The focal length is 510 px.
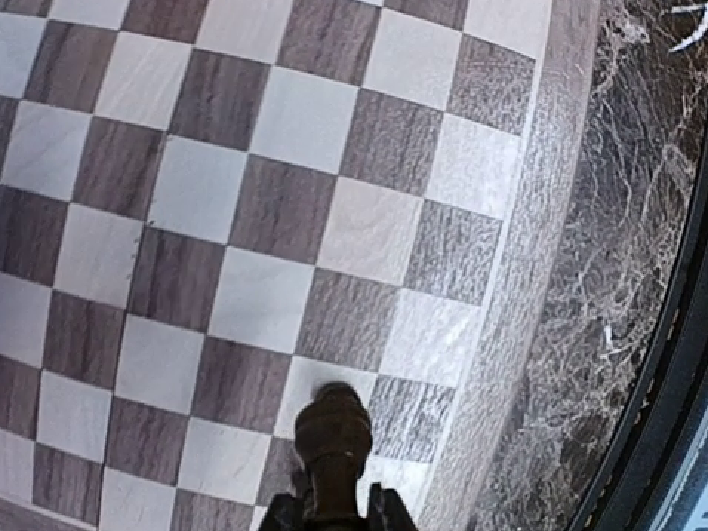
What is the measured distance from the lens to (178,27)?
0.495 feet

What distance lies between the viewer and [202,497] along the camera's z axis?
16.9 cm

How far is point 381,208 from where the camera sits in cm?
16.7

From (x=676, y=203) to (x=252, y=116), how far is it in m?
0.195

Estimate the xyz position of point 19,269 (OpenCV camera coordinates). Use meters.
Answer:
(-0.116, 0.002, 0.151)

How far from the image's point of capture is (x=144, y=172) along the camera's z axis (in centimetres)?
15.5

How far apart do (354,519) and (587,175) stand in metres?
0.176

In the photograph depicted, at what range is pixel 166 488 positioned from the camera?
16.7 cm

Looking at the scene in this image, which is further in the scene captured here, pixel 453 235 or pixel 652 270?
pixel 652 270

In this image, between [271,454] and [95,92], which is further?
[271,454]

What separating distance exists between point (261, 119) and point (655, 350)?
20.5 cm

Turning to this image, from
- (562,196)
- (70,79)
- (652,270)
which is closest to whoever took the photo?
(70,79)

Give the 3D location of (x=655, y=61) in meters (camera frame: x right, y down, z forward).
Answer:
(0.145, -0.095, 0.200)

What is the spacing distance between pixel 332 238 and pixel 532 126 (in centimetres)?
8.2

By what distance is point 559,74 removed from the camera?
0.558 ft

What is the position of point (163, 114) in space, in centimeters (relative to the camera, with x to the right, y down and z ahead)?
(-6.2, -4.9, 15.4)

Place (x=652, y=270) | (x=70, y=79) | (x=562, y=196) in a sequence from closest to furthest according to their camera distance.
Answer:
(x=70, y=79) < (x=562, y=196) < (x=652, y=270)

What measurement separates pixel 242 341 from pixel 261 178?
54 millimetres

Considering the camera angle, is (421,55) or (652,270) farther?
(652,270)

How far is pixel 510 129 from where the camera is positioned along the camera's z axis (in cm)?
17.0

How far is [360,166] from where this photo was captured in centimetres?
16.4

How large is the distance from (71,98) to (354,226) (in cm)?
10.7

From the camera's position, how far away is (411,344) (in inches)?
6.81
